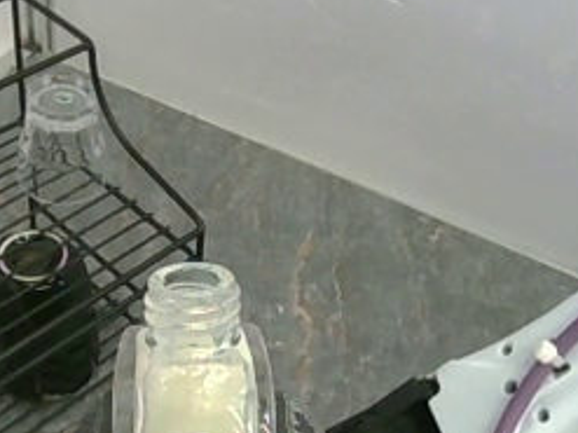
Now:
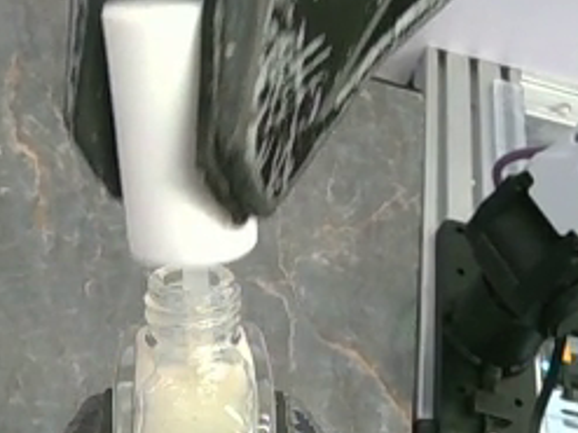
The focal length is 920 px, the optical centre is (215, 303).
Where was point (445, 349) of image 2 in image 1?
out of view
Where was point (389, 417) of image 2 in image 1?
out of view
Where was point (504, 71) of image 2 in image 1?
out of view
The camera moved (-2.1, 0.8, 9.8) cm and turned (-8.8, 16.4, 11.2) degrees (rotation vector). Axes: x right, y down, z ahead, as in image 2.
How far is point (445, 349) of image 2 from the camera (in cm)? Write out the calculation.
Match in image 1: out of view, so can't triangulate
Estimated depth ≈ 62.3 cm
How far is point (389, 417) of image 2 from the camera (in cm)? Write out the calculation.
Match in image 1: out of view, so can't triangulate
Estimated depth ≈ 59.9 cm
